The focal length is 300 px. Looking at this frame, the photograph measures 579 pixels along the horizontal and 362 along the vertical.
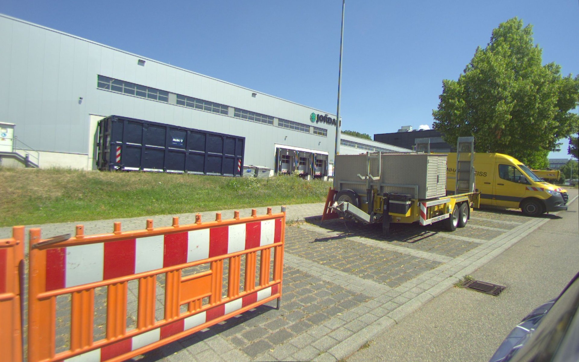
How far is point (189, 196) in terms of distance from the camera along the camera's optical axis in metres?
11.1

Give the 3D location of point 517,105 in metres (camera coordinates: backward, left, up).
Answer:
(-13.39, -10.35, 3.09)

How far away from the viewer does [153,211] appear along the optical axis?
8416mm

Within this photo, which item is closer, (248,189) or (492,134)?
(248,189)

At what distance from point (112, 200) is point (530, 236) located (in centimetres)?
1207

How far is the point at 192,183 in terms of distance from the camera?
42.4 ft

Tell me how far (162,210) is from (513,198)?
13862 millimetres

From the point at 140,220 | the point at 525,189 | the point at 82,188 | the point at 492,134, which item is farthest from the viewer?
the point at 492,134

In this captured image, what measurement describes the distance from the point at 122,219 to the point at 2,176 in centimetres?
516

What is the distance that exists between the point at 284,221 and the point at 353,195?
1.97 metres

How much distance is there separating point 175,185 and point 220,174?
4661mm

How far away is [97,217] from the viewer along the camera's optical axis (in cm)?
736

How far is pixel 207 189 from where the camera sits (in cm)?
1227

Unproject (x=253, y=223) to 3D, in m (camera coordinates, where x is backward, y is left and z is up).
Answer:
(-7.57, 0.81, -1.11)

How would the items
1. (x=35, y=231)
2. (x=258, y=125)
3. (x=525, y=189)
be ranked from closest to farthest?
(x=35, y=231), (x=525, y=189), (x=258, y=125)

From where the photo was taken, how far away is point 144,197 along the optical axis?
33.6 ft

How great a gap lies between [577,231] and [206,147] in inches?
592

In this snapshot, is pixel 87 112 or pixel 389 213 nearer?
pixel 389 213

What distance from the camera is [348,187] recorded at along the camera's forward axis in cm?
819

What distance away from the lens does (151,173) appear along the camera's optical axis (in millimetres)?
13093

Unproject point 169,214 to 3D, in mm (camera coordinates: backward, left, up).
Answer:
(-8407, 3260, -983)

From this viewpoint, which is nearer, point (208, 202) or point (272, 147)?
point (208, 202)

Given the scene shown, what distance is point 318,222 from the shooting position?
8671 mm
